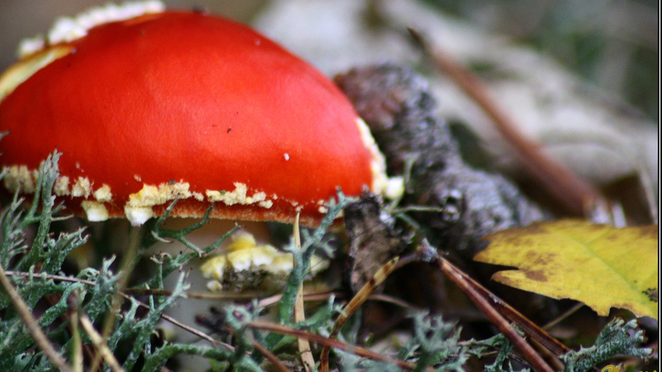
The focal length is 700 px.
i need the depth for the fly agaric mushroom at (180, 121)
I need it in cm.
10.0 cm
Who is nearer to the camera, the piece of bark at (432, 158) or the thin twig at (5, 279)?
the thin twig
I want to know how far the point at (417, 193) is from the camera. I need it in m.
0.125 m
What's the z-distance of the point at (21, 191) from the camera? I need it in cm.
10.8 cm
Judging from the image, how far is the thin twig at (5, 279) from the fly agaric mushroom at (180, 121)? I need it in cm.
3.1 cm
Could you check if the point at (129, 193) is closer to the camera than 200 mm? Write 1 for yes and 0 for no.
1
